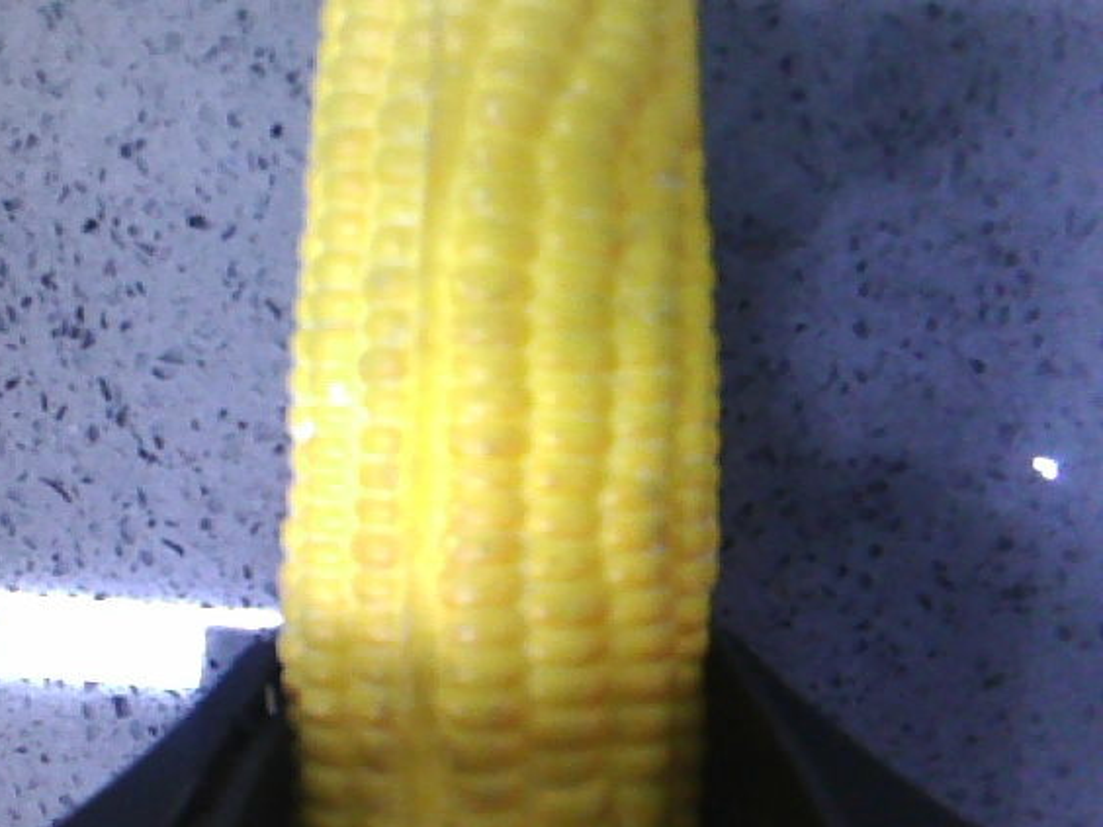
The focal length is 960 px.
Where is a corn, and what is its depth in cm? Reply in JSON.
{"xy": [501, 532], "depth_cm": 8.4}
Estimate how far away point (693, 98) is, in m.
0.10
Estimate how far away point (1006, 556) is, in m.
0.14
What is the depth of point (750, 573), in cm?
13.7
